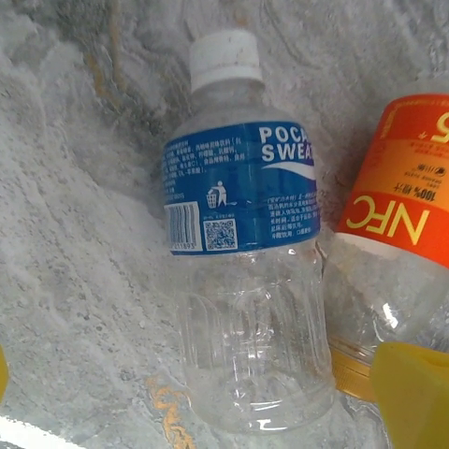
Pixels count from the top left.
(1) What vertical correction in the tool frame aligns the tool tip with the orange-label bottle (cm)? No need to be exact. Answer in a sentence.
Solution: In the tool frame, the up-or-down offset from the tool line to the orange-label bottle is 1 centimetre up.
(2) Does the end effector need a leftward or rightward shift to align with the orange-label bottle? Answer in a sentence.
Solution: With respect to the fingers, the orange-label bottle is located on the right.
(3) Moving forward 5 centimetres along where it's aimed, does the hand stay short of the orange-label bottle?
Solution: Yes.
